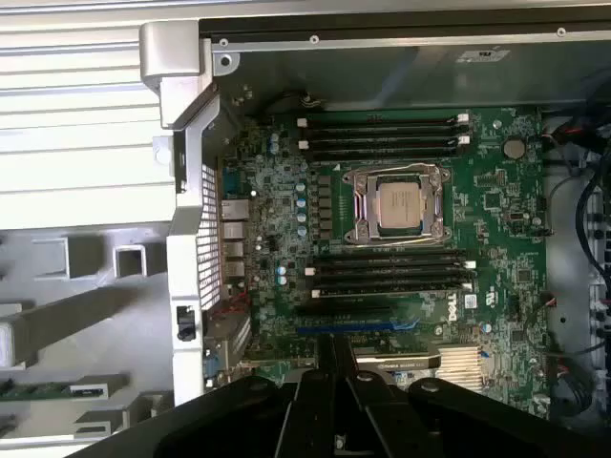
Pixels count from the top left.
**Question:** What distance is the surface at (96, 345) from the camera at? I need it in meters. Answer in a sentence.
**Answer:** The estimated depth of the surface at (96, 345) from the camera is 0.372 meters.

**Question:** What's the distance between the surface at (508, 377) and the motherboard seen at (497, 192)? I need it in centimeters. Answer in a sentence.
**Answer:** Taking depth into account, the surface at (508, 377) and the motherboard seen at (497, 192) are 17.9 centimeters apart.

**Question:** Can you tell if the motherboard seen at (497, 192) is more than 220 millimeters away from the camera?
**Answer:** Yes

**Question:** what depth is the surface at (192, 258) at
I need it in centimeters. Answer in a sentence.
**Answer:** The depth of the surface at (192, 258) is 20.8 centimeters.

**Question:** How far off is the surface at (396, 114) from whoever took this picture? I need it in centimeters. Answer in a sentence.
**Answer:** The surface at (396, 114) has a depth from the camera of 35.6 centimeters.

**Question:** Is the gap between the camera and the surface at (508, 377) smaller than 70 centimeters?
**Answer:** Yes

